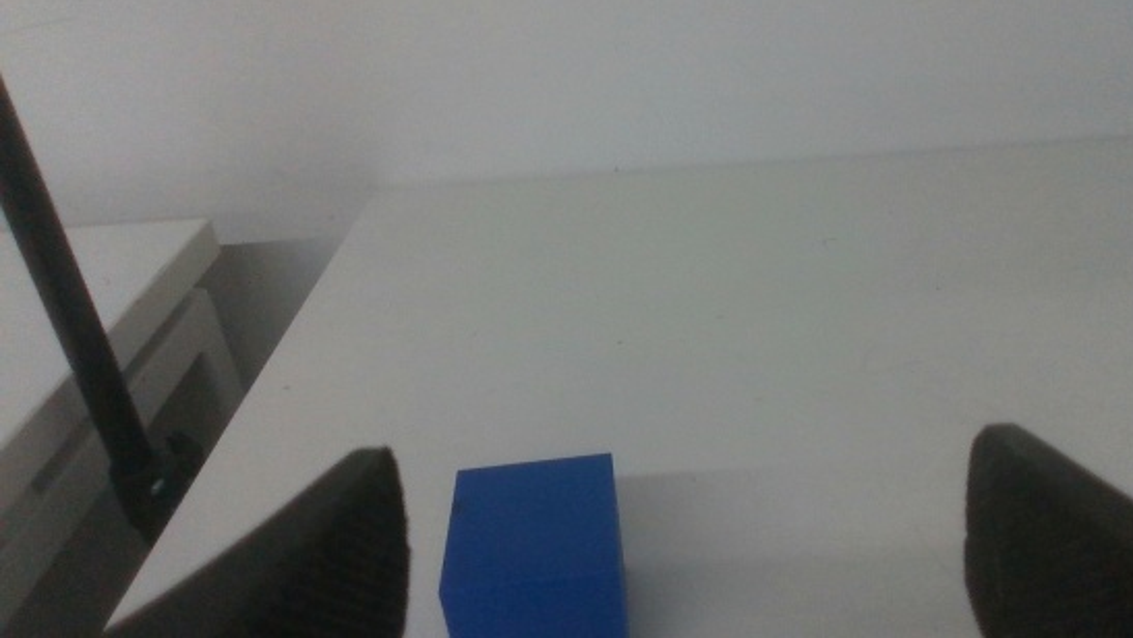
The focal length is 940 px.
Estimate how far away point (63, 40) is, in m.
0.614
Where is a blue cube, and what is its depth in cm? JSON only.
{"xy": [535, 545], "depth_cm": 27.8}
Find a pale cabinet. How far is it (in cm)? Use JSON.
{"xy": [150, 282], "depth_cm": 55.9}
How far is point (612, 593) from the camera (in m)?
0.275
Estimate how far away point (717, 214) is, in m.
0.596
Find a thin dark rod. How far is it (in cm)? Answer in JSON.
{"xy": [75, 307], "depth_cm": 45.7}
